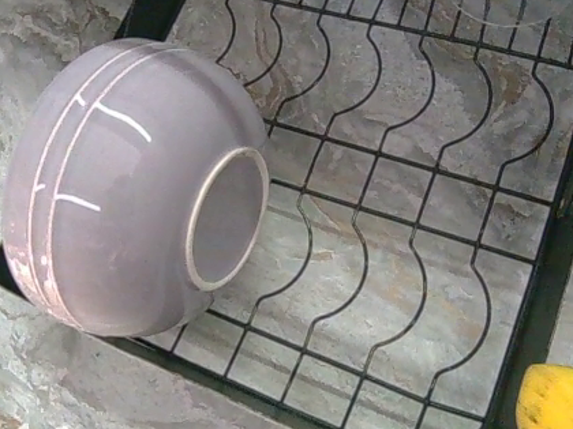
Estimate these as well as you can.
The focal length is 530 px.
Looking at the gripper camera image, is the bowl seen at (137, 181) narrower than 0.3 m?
yep
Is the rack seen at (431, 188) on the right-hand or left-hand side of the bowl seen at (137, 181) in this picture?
right
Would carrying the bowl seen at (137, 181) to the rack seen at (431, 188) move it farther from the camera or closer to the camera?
farther
